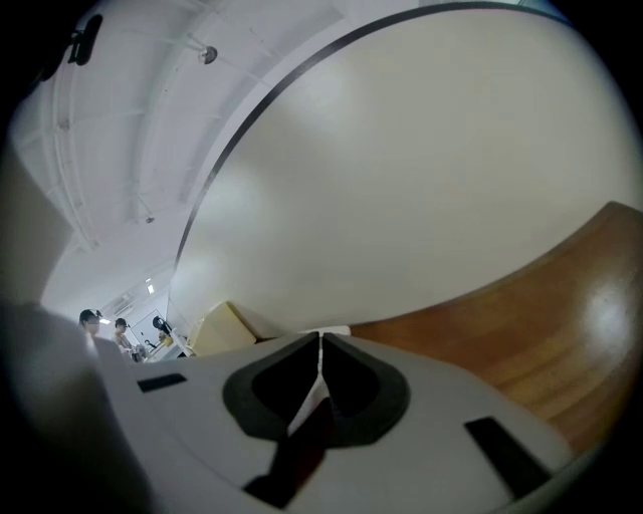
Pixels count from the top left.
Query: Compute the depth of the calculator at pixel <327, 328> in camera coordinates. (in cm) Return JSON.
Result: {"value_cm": 19.0}
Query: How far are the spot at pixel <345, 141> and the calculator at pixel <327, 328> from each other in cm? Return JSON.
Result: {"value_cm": 20.5}
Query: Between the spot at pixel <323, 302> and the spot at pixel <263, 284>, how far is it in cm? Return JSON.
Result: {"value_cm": 8.5}
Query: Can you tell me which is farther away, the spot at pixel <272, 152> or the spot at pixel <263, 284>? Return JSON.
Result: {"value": "spot at pixel <263, 284>"}
